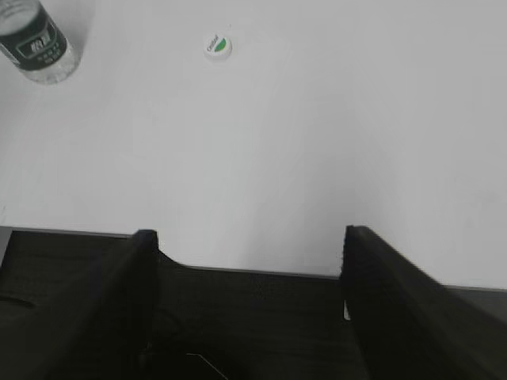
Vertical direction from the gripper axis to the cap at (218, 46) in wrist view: up
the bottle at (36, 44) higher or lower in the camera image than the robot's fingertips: higher
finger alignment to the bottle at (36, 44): 20.4 centimetres to the left, then 3.1 centimetres up
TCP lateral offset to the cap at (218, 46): 3.0 centimetres to the left
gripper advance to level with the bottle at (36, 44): 30.7 centimetres
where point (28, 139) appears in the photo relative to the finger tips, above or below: above
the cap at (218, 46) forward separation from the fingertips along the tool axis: 34.9 centimetres
